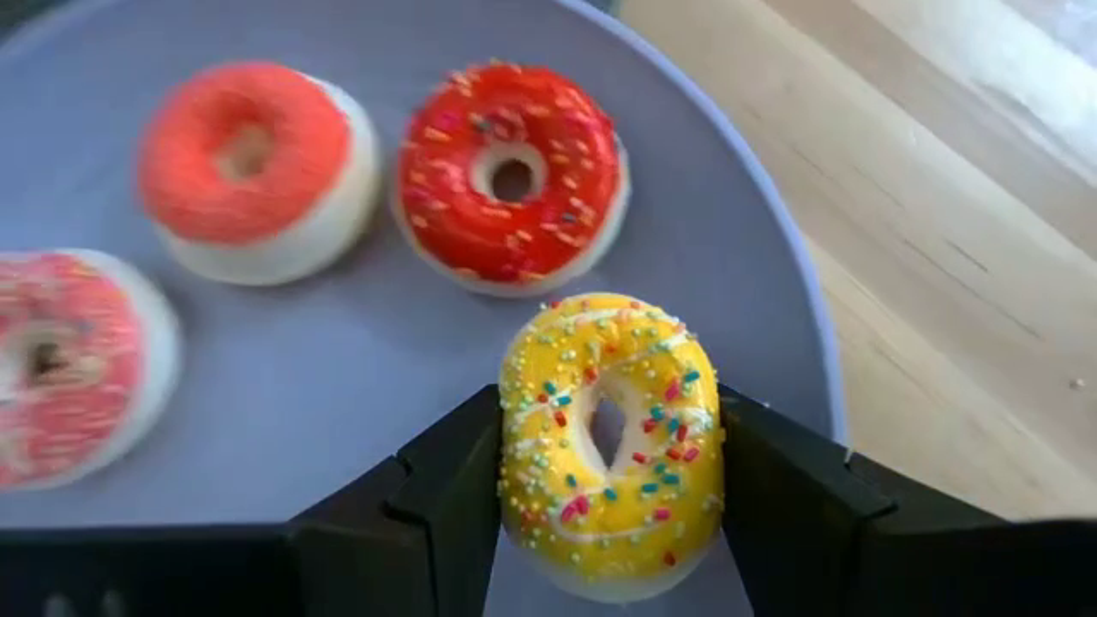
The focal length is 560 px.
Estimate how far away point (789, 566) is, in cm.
7.3
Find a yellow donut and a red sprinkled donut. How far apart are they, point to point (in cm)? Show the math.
Yellow donut: pixel (611, 525), depth ≈ 8.4 cm
Red sprinkled donut: pixel (227, 208), depth ≈ 11.2 cm
Difference across the image ≈ 9.2 cm
Depth difference = 11.2 - 8.4 = 2.8 cm
Distance = √(difference across the image² + depth difference²) = √(9.2² + 2.8²) = 9.6 cm
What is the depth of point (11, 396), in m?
0.107
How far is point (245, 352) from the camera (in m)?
0.130
